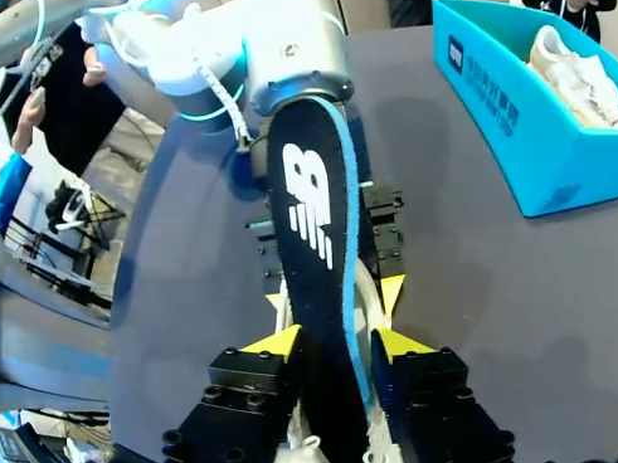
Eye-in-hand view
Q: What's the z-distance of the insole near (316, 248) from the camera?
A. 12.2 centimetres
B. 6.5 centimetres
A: A.
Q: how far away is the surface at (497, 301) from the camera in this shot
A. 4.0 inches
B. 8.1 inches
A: B.
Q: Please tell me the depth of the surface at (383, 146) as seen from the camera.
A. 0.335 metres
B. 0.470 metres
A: A.
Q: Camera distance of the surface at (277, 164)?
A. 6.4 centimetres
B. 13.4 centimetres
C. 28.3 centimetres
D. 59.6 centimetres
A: B.
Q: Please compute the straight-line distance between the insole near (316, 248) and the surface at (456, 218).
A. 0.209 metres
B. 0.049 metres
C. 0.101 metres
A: A.
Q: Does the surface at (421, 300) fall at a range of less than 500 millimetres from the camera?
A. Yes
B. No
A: A.
